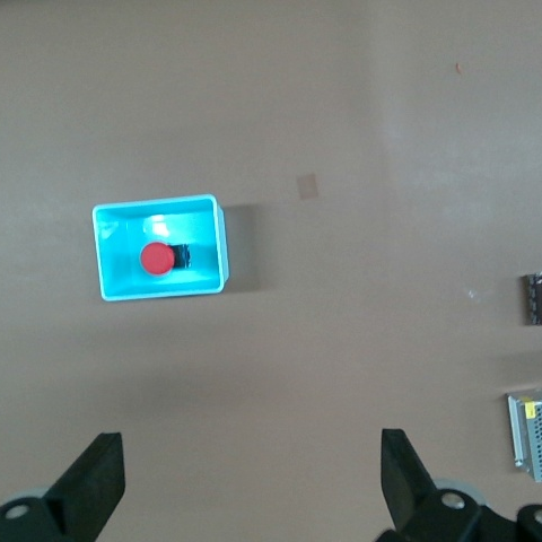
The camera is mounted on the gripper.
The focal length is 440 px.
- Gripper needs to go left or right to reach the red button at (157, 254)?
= left
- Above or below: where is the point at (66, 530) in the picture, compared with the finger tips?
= below
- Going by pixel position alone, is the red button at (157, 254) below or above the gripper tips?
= above
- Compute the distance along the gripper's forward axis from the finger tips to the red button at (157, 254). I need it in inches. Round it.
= 13
